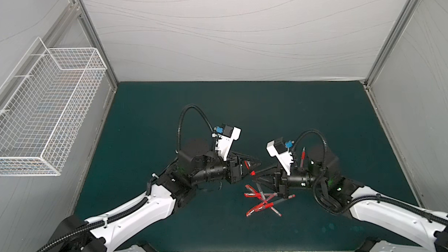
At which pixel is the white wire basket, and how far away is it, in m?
(29, 127), 0.690 m
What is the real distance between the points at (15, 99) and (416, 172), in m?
1.279
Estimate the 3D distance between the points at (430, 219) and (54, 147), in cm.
76.0
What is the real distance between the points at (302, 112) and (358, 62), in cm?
34.8
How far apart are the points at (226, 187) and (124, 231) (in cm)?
29.2
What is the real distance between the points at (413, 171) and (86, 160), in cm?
124.4
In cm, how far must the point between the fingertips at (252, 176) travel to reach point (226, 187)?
8.4
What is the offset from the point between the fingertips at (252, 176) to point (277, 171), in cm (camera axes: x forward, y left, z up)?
-4.8, -6.4, 2.7
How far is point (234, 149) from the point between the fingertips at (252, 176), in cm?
11.3
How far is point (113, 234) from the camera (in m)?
0.452
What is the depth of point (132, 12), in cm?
100.3
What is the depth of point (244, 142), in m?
0.702
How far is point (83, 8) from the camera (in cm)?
96.4
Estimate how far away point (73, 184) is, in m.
0.941
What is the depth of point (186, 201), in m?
0.623
